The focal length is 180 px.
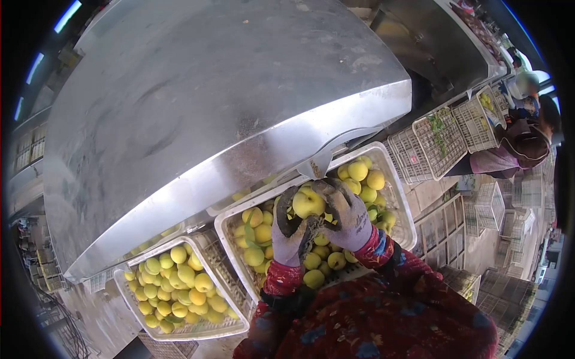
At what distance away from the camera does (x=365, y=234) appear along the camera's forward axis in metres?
0.283

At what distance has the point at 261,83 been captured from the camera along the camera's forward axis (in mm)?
160

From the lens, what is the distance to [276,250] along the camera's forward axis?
0.304 m

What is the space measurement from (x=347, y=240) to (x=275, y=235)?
0.123 metres

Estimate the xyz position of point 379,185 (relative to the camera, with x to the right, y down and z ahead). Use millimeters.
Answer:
(279, -6, 523)

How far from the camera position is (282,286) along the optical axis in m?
0.294

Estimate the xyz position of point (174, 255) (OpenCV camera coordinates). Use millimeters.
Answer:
(-399, 238, 518)

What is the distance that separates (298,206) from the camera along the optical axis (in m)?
0.302

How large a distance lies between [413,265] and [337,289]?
0.208 meters

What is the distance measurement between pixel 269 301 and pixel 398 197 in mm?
465

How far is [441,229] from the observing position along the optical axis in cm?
148.2

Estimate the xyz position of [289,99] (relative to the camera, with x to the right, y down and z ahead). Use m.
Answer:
(0.000, -0.083, 0.160)

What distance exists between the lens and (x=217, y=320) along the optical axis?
503 millimetres

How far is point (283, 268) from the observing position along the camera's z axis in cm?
29.2

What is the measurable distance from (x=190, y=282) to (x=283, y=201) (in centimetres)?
46.6

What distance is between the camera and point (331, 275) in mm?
547

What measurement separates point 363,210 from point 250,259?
1.135 ft

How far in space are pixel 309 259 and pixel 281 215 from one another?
29.6cm
